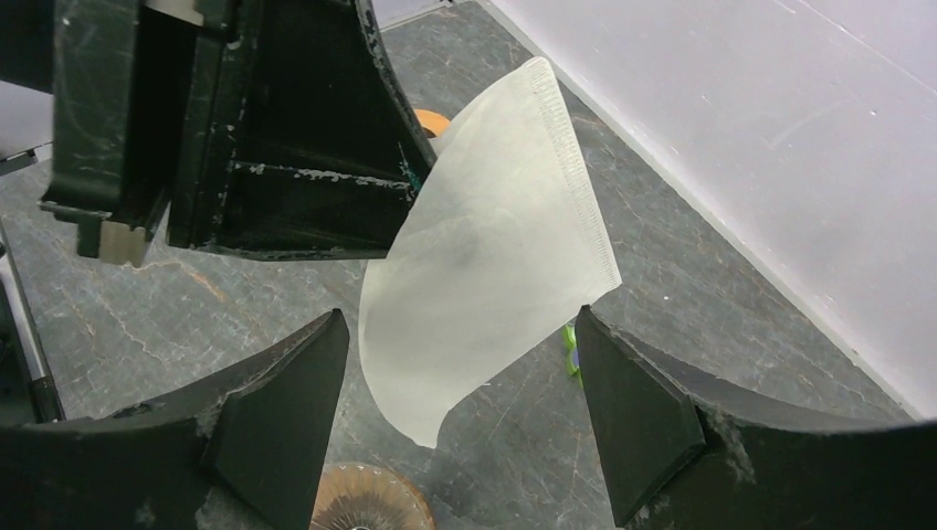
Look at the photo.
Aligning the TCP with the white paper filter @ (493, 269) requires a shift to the right.
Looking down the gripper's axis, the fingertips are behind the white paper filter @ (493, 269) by 2.0 cm.
